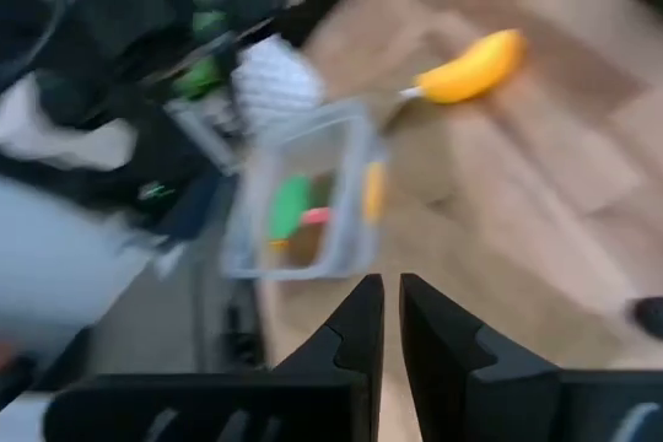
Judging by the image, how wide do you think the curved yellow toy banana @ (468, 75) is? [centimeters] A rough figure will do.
Looks like 4 cm.

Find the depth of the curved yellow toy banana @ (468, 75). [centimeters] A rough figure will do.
Its depth is about 34 cm.

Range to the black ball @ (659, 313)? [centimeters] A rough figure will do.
It's roughly 20 cm from the lens.

